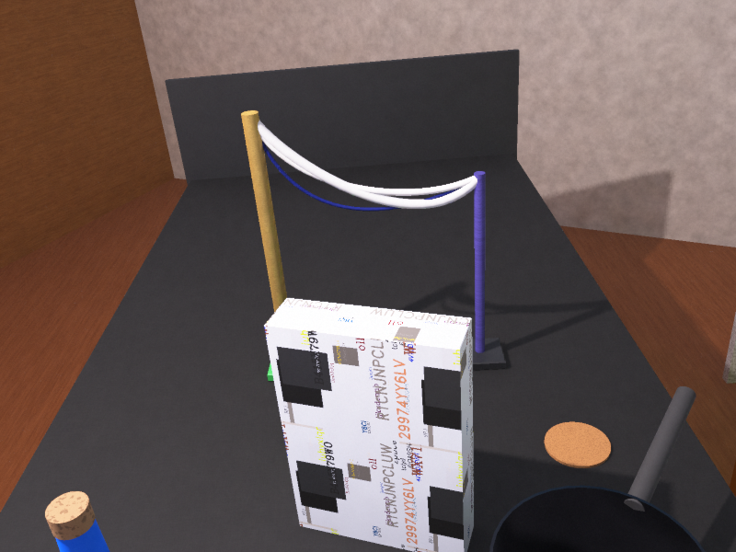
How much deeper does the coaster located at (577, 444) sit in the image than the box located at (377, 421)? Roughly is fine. 206 mm
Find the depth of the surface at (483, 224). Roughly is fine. 1005 mm
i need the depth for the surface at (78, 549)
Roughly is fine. 499 mm
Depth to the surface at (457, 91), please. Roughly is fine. 1888 mm
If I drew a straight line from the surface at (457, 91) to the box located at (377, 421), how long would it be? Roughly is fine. 1358 mm
